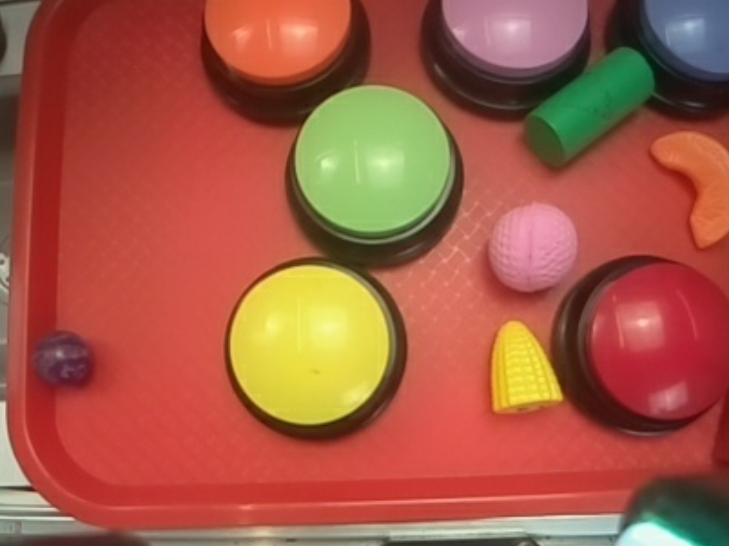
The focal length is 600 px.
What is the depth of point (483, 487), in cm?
28.7
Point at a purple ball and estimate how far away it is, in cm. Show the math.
Location: (62, 358)
Endpoints: (33, 358), (91, 358)
Size in pixels = 91 - 33 = 58 px
Physical size: about 2.7 cm
Depth = focal length * physical size / size in pixels = 600 * 2.7 / 58 = 27.9 cm
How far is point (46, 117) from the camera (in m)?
0.297
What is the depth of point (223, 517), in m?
0.280
